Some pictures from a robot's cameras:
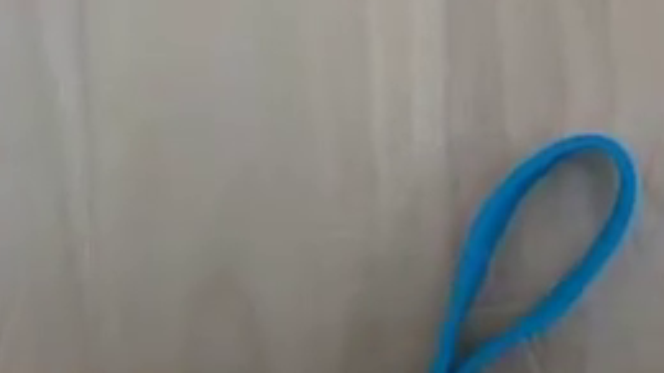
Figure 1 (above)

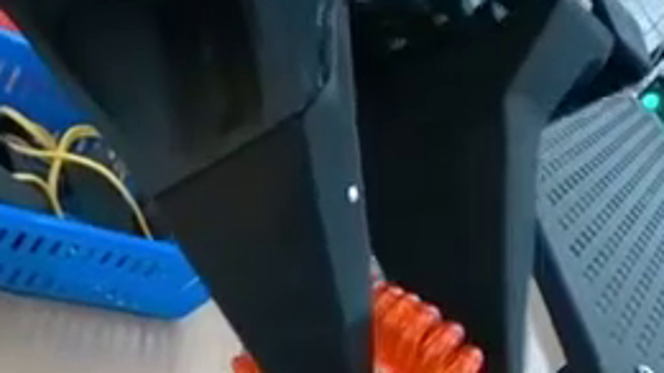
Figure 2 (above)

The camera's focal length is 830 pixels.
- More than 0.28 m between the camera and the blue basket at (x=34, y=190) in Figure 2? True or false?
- True.
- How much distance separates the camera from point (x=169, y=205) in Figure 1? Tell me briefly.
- Roughly 0.102 m from the viewpoint.
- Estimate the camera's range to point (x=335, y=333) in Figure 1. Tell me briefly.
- Looks like 0.101 m.
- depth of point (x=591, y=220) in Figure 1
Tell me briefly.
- Roughly 0.100 m.
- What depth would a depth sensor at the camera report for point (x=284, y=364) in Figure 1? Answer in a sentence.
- It's roughly 0.101 m from the lens.
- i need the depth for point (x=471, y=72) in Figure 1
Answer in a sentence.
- The camera is 0.101 m from point (x=471, y=72) in Figure 1.
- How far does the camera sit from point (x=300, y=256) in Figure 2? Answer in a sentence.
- It's roughly 0.104 m from the lens.
